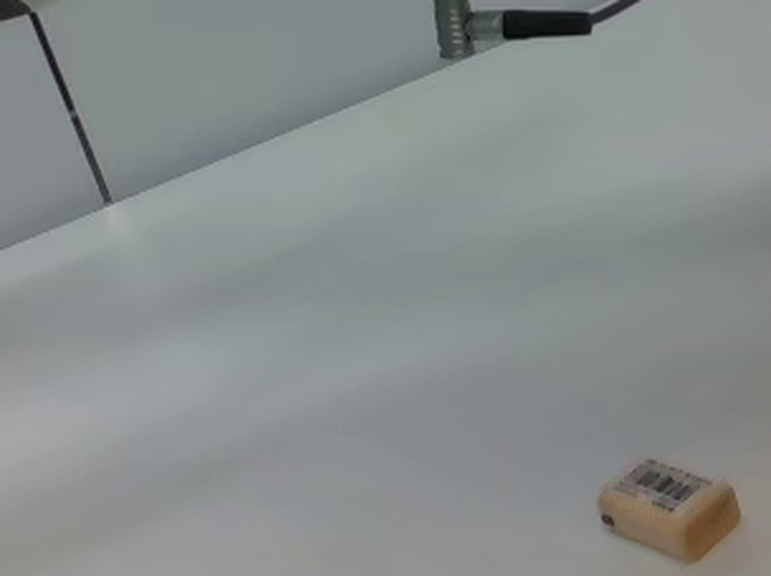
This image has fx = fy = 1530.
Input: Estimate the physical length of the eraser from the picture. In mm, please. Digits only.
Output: 36
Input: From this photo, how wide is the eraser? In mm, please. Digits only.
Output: 23
